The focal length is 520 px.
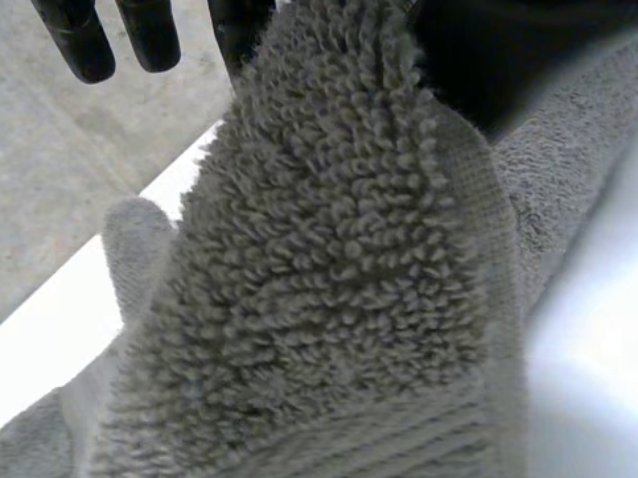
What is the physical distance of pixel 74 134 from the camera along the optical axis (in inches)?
24.90

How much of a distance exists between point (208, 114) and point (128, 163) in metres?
0.138

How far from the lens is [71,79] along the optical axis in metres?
0.627

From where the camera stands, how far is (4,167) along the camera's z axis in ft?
1.929

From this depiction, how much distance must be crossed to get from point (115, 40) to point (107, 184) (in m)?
0.189

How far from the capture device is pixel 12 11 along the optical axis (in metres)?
0.581

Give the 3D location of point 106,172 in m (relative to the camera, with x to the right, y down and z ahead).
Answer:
(-0.274, -0.086, 0.659)

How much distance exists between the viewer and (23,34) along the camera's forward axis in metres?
0.591

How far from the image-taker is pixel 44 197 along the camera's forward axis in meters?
0.615

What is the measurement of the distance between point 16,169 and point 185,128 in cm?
22.3

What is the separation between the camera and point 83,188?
0.644 metres

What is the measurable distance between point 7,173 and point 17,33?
0.542 feet

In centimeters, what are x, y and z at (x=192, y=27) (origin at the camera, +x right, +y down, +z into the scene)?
(-18.1, -30.3, 72.1)

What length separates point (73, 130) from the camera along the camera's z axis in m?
0.631

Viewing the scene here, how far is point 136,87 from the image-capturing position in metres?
0.677

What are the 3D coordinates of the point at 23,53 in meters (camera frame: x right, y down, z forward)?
(-0.349, -0.219, 0.592)
